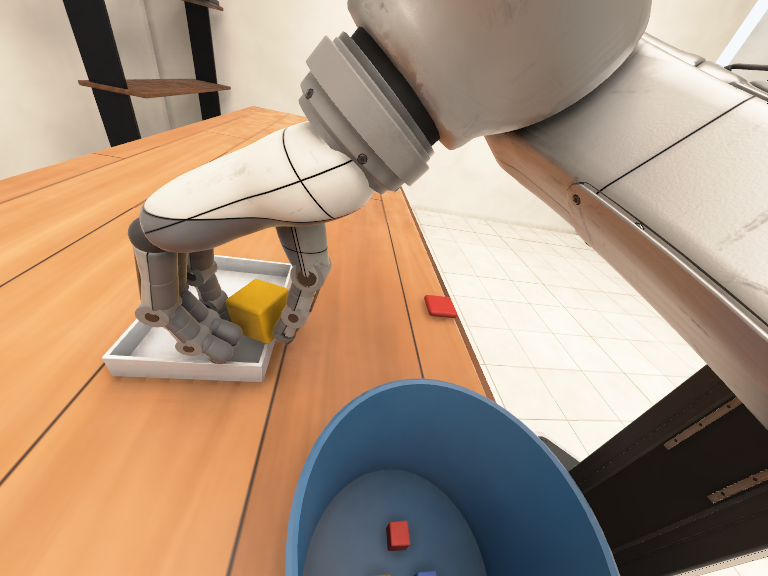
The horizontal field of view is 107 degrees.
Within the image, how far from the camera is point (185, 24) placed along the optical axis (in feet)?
7.38

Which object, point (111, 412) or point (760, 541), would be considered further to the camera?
point (760, 541)

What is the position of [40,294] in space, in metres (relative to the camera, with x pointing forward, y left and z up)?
(0.243, 0.292, -0.006)

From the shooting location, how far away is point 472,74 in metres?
0.10

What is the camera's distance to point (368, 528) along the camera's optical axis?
15.1 centimetres

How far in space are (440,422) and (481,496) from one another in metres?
0.05

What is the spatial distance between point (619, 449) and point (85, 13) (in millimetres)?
2556

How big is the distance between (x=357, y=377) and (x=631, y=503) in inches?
31.89

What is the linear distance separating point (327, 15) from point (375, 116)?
308.5 cm

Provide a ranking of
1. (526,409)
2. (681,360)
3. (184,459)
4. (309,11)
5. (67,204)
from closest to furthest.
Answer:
(184,459)
(67,204)
(526,409)
(681,360)
(309,11)

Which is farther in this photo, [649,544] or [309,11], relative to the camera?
[309,11]

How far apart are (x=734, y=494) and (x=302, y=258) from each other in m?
0.80

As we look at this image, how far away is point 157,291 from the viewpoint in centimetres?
14.6

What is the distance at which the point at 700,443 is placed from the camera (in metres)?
0.53

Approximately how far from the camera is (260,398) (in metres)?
0.21

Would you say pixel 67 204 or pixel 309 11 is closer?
pixel 67 204

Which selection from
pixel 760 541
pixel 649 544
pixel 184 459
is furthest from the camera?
pixel 649 544

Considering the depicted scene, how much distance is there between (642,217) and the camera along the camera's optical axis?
8.6 cm

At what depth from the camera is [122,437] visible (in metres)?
0.17

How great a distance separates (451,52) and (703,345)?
4.67 inches

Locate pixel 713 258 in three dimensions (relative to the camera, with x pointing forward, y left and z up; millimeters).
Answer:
(73, -84, 8)

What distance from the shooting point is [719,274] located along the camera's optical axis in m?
0.07

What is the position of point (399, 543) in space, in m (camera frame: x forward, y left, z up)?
(0.141, -0.008, -0.126)
